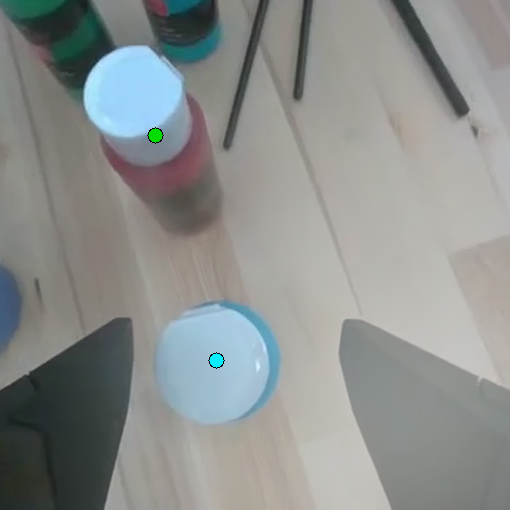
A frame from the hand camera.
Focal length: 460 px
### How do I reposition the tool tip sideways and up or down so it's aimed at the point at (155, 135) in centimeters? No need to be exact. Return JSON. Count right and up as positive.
{"right_cm": -2, "up_cm": 4}

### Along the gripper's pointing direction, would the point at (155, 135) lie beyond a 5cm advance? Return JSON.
{"result": false}

